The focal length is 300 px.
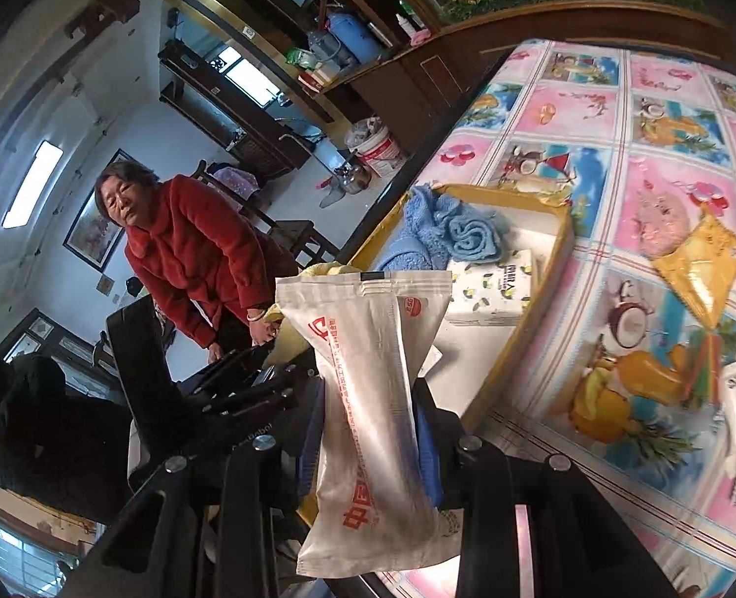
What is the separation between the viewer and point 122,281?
11.734 ft

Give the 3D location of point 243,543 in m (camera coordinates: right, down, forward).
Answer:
(-0.024, 0.047, 0.041)

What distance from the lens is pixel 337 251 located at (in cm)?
127.3

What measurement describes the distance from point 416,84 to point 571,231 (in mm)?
1392

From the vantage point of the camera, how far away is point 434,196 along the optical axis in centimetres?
26.2

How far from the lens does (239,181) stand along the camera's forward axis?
3088 mm

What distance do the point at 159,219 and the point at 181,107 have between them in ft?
14.07

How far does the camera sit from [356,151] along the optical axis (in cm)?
176.3

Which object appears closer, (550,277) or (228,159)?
(550,277)

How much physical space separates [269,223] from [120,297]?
4.04m

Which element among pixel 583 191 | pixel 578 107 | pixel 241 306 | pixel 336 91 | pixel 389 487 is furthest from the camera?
pixel 336 91

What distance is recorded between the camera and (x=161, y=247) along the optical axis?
0.79 meters

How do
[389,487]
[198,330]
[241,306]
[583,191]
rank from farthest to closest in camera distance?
[198,330], [241,306], [583,191], [389,487]

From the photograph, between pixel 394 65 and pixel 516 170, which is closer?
pixel 516 170

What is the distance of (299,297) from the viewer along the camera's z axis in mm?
112

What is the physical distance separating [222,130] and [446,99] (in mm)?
3899

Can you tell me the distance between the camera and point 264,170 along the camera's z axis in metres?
3.80

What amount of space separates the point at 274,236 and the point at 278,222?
10.3 cm

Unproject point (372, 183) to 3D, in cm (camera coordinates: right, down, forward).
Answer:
(3.5, -80.7, 202.4)

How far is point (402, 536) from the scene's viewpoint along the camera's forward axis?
0.09 m

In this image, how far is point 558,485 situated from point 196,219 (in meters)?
0.95

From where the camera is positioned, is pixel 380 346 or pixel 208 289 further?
pixel 208 289

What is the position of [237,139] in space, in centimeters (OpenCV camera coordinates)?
(-182.2, -225.0, 354.3)
